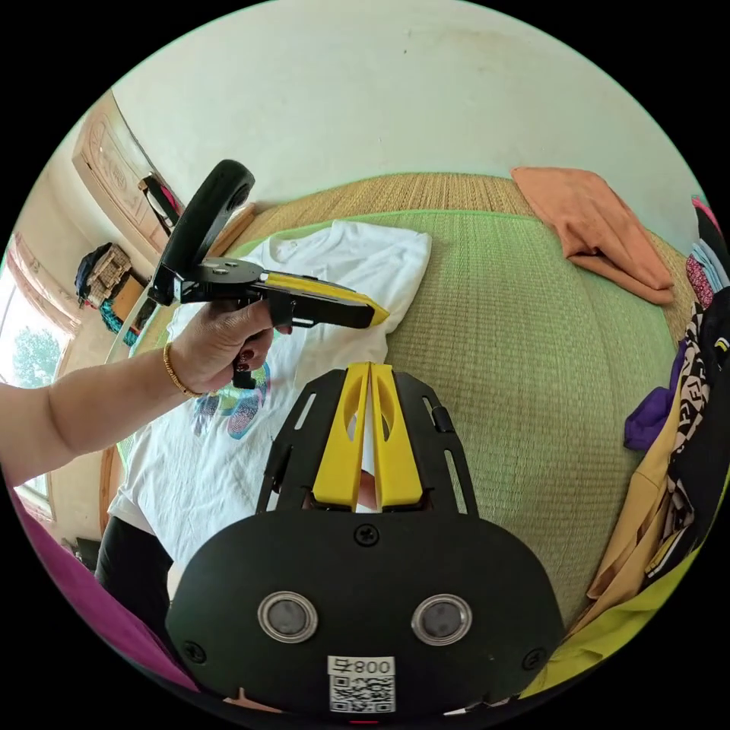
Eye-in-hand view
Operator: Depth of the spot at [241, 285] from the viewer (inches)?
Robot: About 5.1 inches
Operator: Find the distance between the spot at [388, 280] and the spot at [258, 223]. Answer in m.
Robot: About 0.639 metres
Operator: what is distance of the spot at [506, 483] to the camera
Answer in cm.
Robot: About 13.3 centimetres
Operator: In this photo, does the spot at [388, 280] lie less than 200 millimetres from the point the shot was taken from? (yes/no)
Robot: No
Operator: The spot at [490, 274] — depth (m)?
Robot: About 0.224 metres
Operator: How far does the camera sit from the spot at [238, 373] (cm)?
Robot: About 17.7 centimetres
